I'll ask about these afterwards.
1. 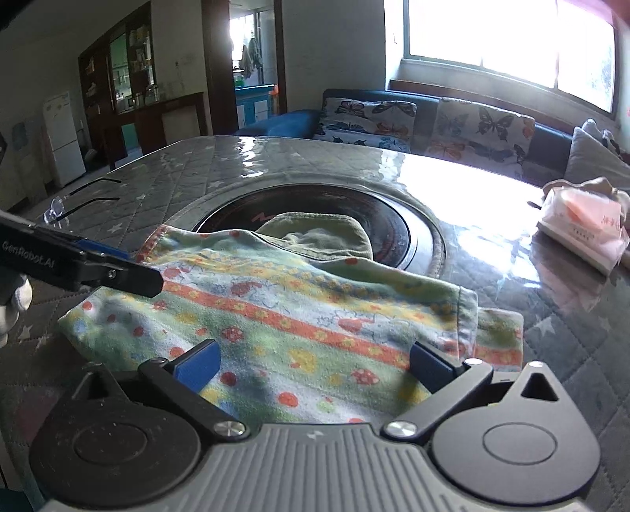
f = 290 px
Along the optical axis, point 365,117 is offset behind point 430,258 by 4 ft.
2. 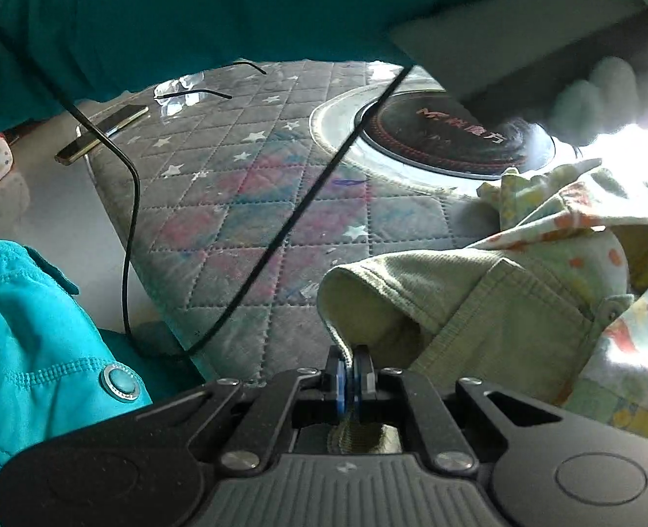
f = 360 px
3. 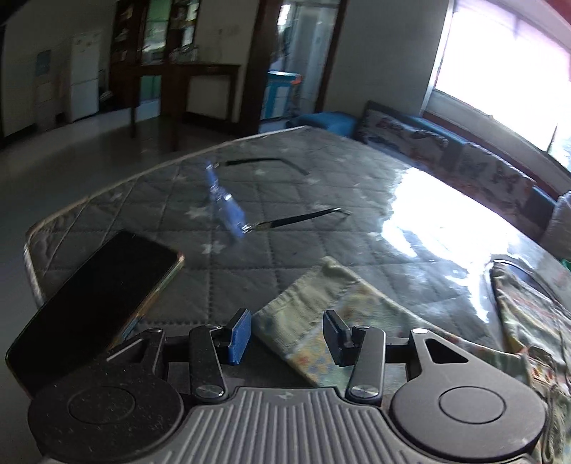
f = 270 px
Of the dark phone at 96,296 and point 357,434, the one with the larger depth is the dark phone at 96,296.
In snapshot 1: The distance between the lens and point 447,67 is 6 ft.
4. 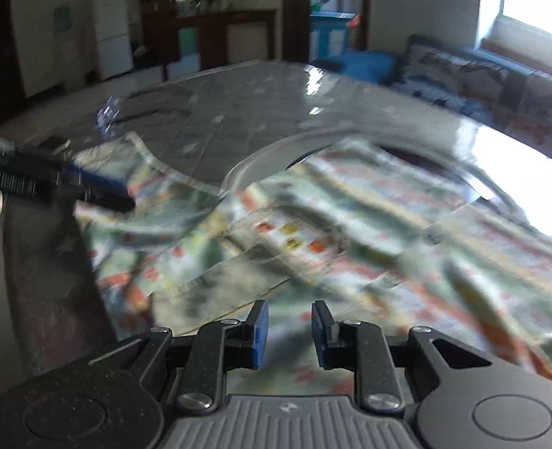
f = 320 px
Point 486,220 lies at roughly 1 ft from the camera.
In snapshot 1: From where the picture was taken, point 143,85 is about 8 ft away.
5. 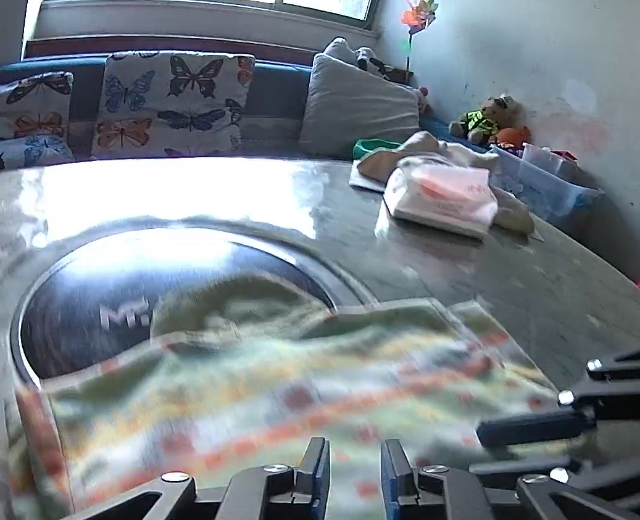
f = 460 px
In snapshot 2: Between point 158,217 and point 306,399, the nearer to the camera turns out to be point 306,399.
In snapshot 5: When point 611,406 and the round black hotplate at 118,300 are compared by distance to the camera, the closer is point 611,406.
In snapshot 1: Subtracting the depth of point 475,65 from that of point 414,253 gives -5 ft.
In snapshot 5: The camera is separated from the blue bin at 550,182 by 5 ft.
